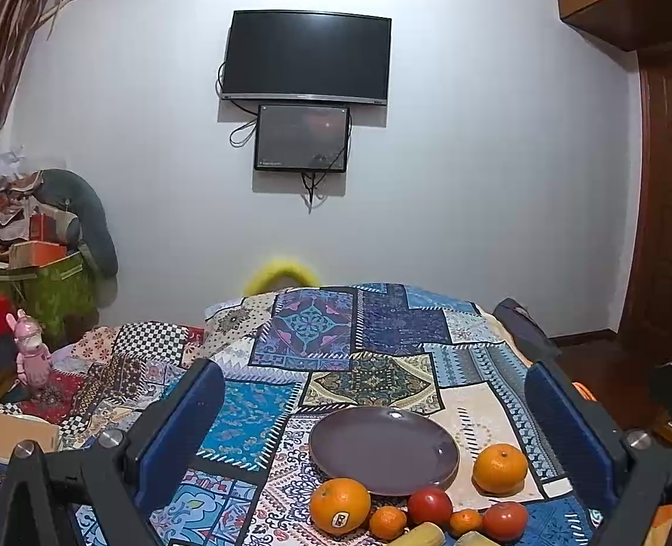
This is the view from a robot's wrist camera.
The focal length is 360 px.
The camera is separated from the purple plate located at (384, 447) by 44.4cm.
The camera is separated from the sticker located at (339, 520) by 28.2cm.
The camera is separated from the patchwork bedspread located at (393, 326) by 80.3cm.
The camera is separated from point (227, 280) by 164.4cm.
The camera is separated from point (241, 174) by 153.5cm.
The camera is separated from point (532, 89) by 153.5cm.
